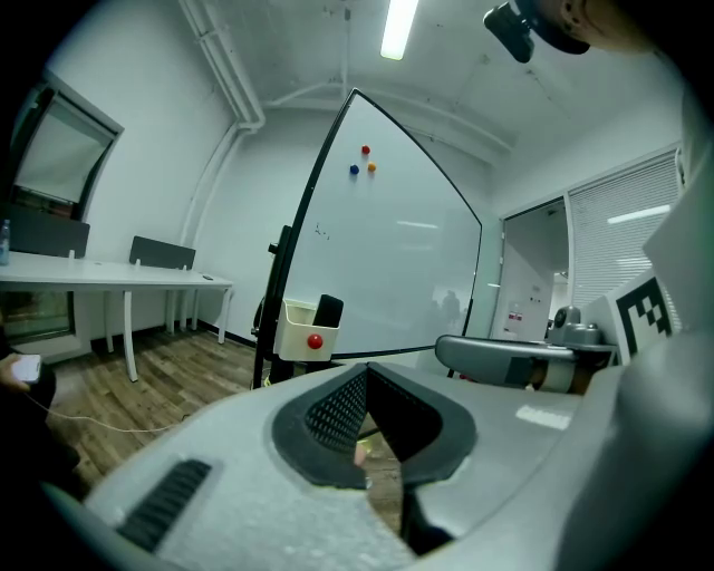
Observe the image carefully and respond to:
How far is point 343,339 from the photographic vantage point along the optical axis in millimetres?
491

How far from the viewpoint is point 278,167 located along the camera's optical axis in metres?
1.71

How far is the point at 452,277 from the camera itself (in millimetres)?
844

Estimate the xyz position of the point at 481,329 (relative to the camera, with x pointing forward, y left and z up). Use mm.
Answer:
(1769, -1475, -564)

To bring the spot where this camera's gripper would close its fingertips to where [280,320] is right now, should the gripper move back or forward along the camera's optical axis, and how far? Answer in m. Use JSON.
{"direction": "forward", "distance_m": 0.238}

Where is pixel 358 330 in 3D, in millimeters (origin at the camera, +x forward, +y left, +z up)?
(520, 7, -149)

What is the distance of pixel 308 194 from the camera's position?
0.38m

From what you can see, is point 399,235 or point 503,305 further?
point 503,305

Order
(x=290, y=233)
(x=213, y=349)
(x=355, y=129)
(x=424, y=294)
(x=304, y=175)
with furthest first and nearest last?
1. (x=304, y=175)
2. (x=213, y=349)
3. (x=424, y=294)
4. (x=355, y=129)
5. (x=290, y=233)

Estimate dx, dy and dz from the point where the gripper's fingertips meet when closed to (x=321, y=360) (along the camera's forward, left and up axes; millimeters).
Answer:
(233, 93, -115)

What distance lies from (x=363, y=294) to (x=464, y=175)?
8.612ft

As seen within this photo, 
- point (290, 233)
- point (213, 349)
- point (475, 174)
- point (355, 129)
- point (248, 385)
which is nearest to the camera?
point (290, 233)

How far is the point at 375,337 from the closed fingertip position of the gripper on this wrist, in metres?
0.48

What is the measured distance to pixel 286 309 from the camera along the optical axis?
322 mm

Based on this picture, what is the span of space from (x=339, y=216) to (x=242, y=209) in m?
1.96

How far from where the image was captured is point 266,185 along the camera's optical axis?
5.575 ft

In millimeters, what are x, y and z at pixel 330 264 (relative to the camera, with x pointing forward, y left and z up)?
(440, 80, 50)

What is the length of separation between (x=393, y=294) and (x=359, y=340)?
197 mm

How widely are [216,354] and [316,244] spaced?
1912 mm

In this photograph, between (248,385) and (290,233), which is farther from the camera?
(248,385)

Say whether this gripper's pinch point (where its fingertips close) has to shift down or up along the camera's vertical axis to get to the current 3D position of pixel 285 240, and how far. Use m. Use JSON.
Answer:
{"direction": "up", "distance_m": 0.152}

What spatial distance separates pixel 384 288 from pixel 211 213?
2.34 meters

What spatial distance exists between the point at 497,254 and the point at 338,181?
2.27 metres

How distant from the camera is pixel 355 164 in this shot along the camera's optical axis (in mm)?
438

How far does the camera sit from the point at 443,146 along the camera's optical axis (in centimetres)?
192.9

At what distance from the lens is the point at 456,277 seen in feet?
2.88

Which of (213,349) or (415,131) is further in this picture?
(415,131)
